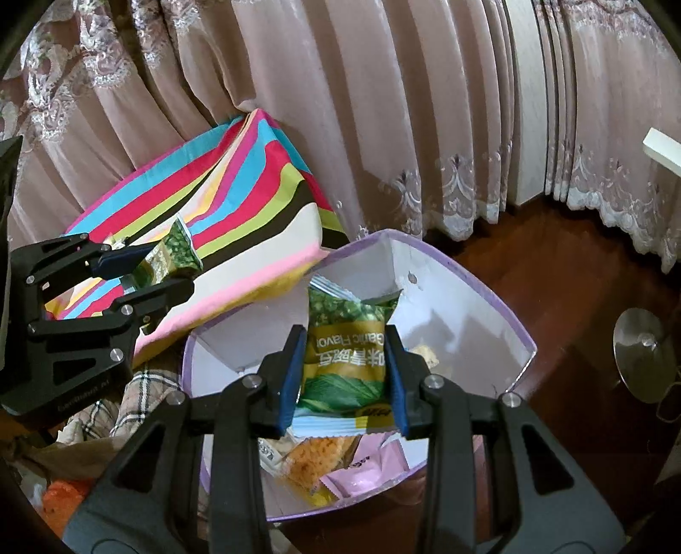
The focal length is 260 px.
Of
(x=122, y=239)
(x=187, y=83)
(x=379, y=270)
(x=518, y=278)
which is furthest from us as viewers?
(x=518, y=278)

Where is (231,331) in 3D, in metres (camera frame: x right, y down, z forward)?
(-0.147, 0.082, 0.309)

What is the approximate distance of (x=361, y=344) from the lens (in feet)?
0.345

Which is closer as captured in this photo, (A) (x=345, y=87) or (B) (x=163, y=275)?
(B) (x=163, y=275)

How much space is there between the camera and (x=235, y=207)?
421 mm

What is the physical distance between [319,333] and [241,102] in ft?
2.281

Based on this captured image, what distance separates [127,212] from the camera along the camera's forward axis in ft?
1.862

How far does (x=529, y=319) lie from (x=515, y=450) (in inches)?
36.86

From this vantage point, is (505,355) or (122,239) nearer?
(505,355)

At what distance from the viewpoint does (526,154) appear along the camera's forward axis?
0.766 meters

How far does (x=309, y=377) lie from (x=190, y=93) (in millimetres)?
760

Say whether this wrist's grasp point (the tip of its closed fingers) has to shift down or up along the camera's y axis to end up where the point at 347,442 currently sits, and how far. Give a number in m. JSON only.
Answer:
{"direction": "down", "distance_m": 0.142}

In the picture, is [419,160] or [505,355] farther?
[419,160]

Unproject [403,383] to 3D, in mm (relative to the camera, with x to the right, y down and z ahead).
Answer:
(20, 39, 80)

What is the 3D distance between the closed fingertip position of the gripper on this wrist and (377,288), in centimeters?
24.8

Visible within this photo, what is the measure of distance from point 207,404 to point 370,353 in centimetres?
6.6

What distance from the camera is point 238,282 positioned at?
270 millimetres

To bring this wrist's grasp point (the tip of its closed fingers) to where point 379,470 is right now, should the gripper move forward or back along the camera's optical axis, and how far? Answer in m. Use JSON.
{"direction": "forward", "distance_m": 0.061}

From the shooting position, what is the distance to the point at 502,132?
701 millimetres

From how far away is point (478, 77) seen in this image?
552 millimetres

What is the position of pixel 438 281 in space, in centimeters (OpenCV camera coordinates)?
(11.1, 1.6, 29.7)

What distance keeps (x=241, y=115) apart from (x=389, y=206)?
20.97 inches

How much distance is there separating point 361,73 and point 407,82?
0.146 metres

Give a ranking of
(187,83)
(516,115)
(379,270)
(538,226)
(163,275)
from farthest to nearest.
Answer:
(538,226), (516,115), (187,83), (379,270), (163,275)

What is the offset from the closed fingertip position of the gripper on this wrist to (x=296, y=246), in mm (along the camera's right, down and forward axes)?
(-55, -60, 158)

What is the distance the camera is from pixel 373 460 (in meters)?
0.200

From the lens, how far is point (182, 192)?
0.599m
